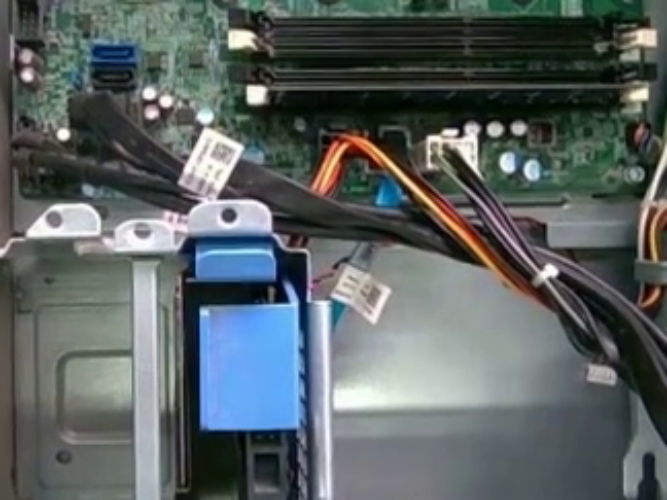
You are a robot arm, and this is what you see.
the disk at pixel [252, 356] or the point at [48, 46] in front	the disk at pixel [252, 356]
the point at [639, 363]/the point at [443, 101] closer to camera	the point at [639, 363]
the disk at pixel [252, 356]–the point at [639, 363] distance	13.3 cm
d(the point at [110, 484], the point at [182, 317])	17.2 cm
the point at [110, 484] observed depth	31.2 cm
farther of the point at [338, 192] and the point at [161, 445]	the point at [338, 192]
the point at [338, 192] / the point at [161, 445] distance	15.3 cm
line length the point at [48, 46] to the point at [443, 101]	14.9 cm
